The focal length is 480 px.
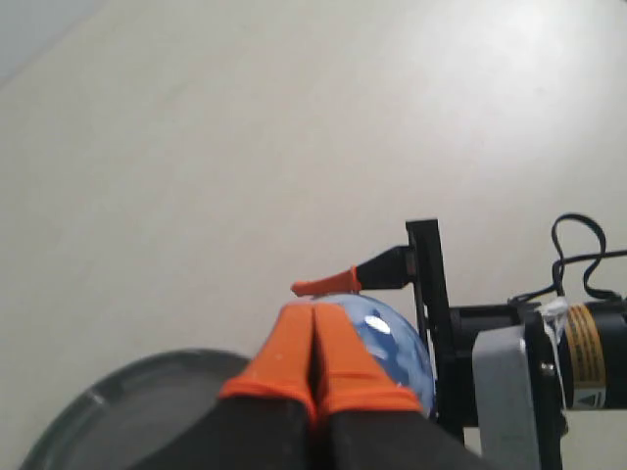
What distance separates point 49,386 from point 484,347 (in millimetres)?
341

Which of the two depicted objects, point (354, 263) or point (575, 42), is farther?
point (575, 42)

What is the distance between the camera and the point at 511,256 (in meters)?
0.48

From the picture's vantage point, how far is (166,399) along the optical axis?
1.284 ft

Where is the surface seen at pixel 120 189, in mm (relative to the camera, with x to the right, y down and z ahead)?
(-186, -23, 474)

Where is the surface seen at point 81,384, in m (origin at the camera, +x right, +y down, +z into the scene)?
(-0.187, 0.139, 0.396)

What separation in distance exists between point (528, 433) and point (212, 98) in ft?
1.42

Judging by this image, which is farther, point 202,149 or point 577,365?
point 202,149

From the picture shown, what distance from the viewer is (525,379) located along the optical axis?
227 millimetres

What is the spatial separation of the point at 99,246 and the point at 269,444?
1.405 feet

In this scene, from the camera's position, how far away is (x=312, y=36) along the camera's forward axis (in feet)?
1.90

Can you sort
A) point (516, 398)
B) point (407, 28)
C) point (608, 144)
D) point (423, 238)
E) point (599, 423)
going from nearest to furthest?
point (516, 398) → point (423, 238) → point (599, 423) → point (608, 144) → point (407, 28)

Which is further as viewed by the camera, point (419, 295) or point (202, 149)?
point (202, 149)

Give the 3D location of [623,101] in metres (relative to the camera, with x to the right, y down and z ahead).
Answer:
(0.371, -0.133, 0.580)

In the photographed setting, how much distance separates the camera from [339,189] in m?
0.49

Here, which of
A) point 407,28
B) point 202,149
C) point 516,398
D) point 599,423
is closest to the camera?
point 516,398

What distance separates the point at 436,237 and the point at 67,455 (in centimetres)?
31.8

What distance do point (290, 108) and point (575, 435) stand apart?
408 millimetres

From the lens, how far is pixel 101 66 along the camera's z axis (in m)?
0.53

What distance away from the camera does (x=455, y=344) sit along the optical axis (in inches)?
10.43

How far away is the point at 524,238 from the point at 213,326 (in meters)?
0.32

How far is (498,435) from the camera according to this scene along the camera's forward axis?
23.5cm

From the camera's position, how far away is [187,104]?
0.52 meters
